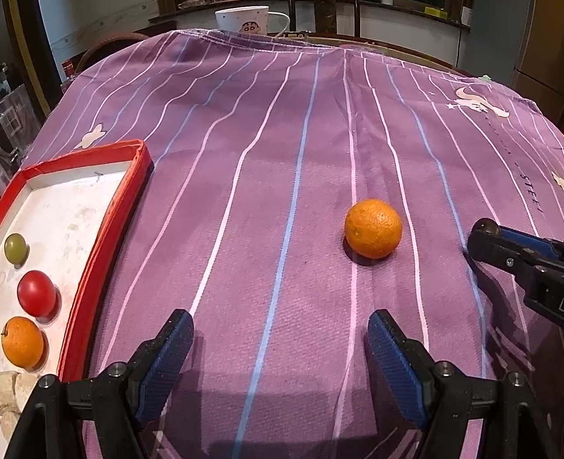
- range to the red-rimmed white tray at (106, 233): 13.9 centimetres
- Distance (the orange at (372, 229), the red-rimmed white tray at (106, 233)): 15.4 centimetres
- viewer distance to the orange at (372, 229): 14.1 centimetres
